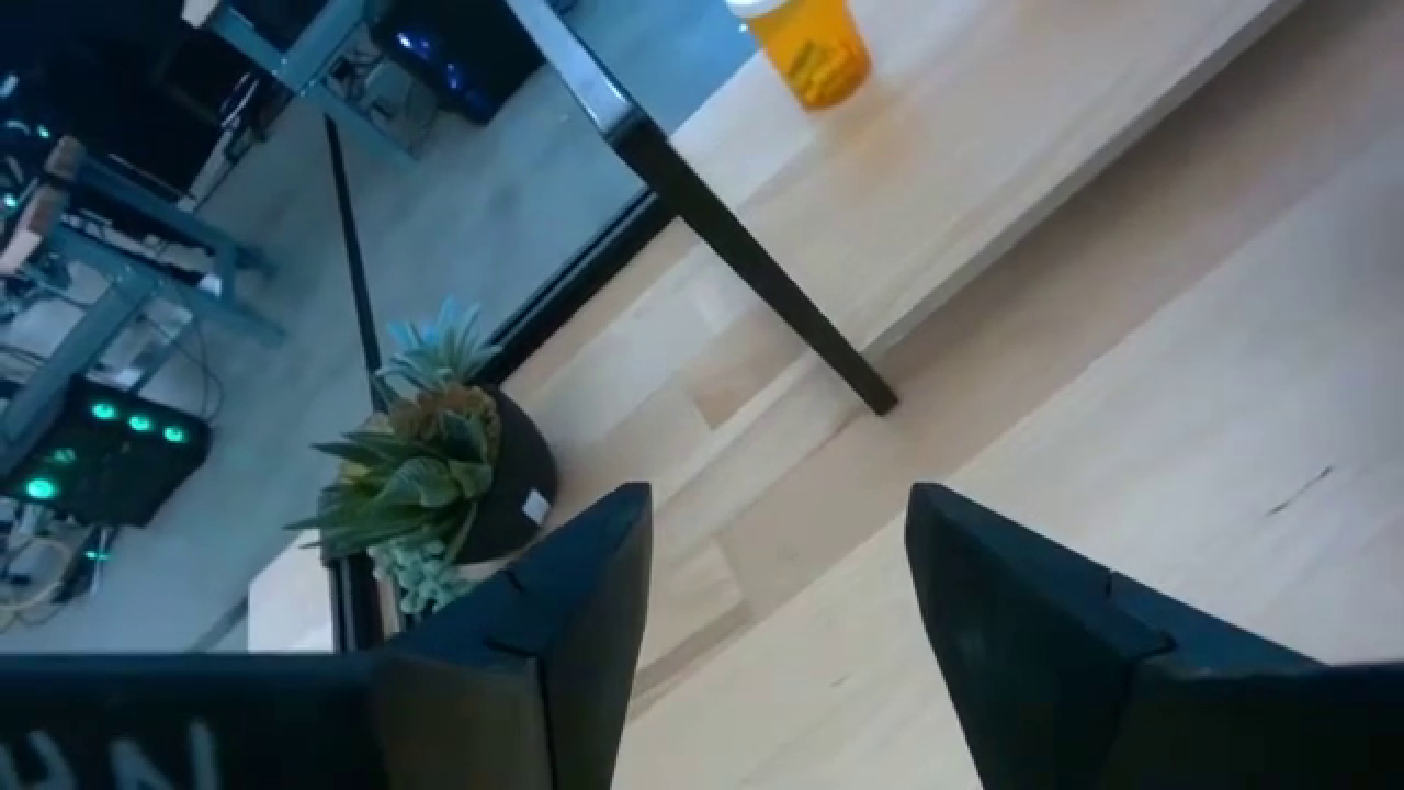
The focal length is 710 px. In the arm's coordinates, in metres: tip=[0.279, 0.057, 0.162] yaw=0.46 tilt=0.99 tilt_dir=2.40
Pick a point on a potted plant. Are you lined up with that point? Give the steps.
Potted plant: pixel (428, 464)
Where the gripper would land if lowered vertically: (989, 693)
Gap right in the image ≈ -0.215 m
Gap up in the image ≈ 0.105 m
Image right, in the arm's axes = (cos(yaw), sin(yaw)) = (cos(0.46), sin(0.46)) = (0.896, 0.444)
Image up, in the arm's axes = (-sin(yaw), cos(yaw)) = (-0.444, 0.896)
Move = gap right · image right + gap up · image up = -0.215 · (0.896, 0.444) + 0.105 · (-0.444, 0.896) = (-0.239, -0.001) m
New position = tip + move = (0.279, 0.057) + (-0.239, -0.001) = (0.040, 0.056) m
Distance to move = √((-0.239)² + (-0.001)²) = 0.239 m
Lined up (within 0.02 m)? 0.239 ≥ 0.02, so no
